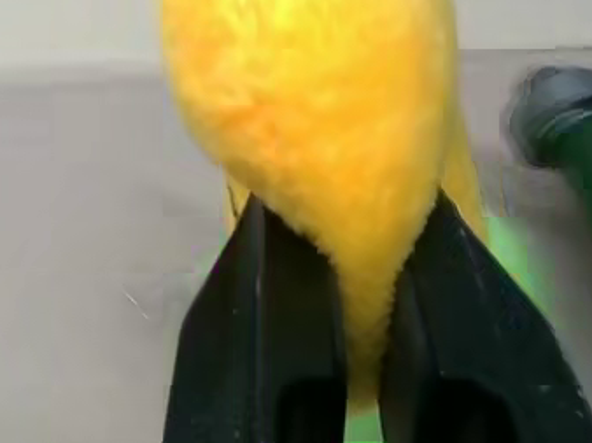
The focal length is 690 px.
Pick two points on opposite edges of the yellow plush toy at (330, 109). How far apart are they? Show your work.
Actual size: about 2.8 cm
Opposite edges: (226, 170), (454, 37)
Size in the image = sqrt((454 - 226)^2 + (170 - 37)^2) = 264 px
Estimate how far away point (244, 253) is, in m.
0.068
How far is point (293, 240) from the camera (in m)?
0.069
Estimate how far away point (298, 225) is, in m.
0.068
